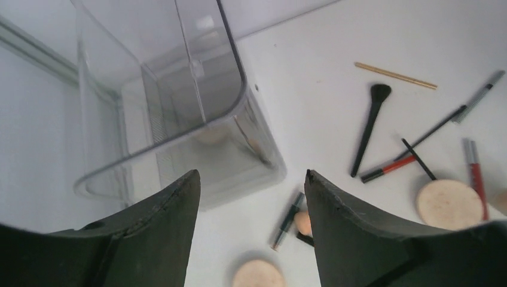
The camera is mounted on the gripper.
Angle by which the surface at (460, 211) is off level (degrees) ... 11
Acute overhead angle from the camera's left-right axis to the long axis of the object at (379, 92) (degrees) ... 72
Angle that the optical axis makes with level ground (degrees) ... 69
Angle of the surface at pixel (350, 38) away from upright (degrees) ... 90
